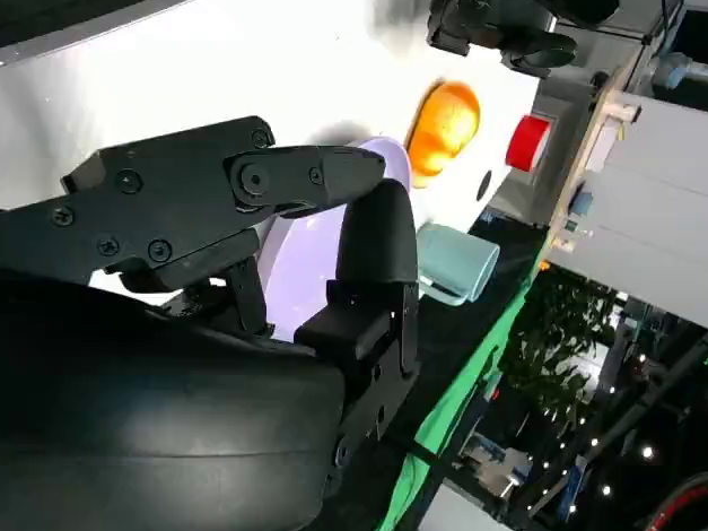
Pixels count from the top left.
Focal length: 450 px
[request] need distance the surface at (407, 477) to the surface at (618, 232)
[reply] 1.88 m
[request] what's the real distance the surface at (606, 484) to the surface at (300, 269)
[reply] 5.33 m
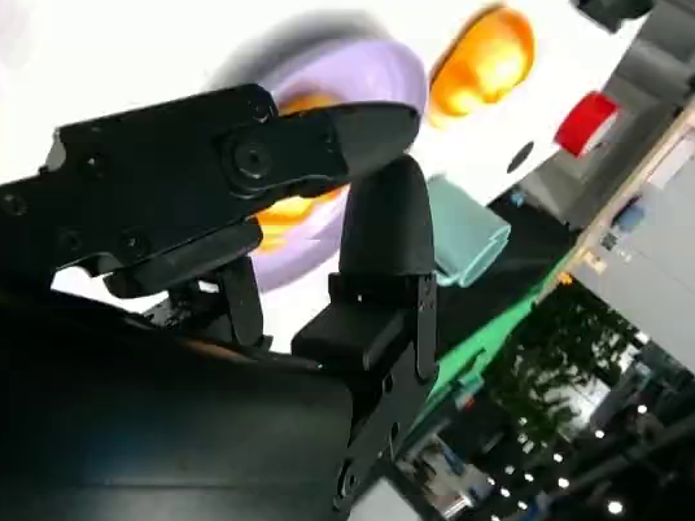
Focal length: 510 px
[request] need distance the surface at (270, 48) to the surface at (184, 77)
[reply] 0.05 m
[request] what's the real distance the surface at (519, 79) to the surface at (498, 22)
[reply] 0.05 m
